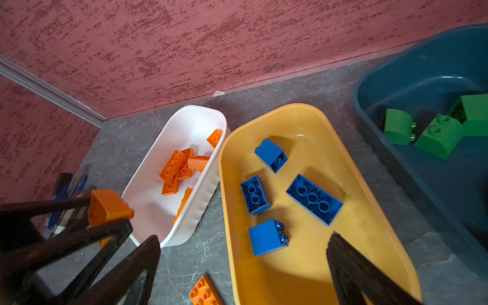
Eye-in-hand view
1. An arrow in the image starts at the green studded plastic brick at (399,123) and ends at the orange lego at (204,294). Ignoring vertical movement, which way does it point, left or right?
left
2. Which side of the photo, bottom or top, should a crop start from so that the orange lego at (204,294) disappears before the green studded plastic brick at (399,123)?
bottom
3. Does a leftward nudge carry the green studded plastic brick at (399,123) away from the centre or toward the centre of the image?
toward the centre
